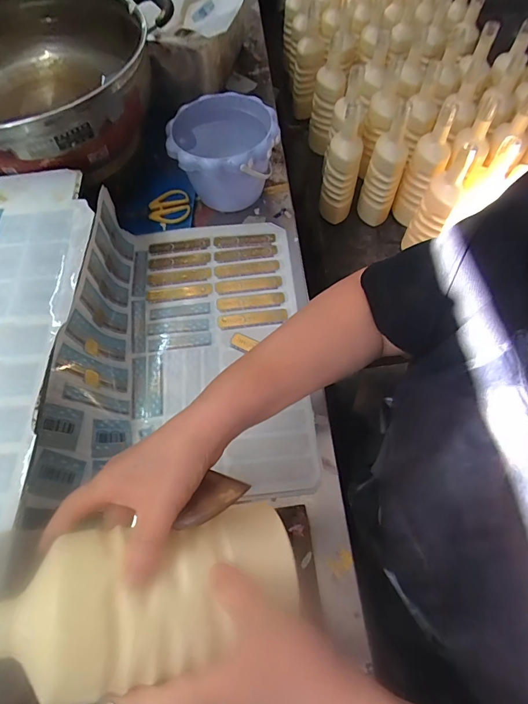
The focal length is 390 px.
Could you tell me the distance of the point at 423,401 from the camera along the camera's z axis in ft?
1.017

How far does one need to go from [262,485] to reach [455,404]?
0.239 m

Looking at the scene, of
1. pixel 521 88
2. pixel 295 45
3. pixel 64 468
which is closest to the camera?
pixel 64 468

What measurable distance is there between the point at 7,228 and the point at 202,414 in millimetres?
349

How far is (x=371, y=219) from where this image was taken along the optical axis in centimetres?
91.4

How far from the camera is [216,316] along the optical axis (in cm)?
53.6

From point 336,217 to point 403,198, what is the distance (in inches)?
5.86

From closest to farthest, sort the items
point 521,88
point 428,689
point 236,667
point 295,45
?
point 236,667 → point 428,689 → point 521,88 → point 295,45

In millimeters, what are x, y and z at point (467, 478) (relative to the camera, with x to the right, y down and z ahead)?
(138, 86, 266)

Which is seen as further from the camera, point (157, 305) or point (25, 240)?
point (157, 305)

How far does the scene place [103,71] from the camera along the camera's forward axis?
59.4 cm

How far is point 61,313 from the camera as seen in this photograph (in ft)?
1.323

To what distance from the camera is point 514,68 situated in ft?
2.784

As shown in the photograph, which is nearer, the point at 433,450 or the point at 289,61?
the point at 433,450

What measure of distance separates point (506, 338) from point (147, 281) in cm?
46.7

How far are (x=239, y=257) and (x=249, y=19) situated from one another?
2.135 feet

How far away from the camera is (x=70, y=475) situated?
1.344ft

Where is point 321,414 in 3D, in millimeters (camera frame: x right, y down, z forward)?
(69, 75, 474)

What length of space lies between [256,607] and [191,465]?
104 millimetres

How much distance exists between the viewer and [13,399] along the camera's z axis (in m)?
0.361

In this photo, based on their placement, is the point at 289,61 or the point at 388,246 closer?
the point at 388,246

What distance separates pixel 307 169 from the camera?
106.0 centimetres

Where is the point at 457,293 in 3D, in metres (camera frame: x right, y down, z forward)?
(0.143, -0.043, 0.290)
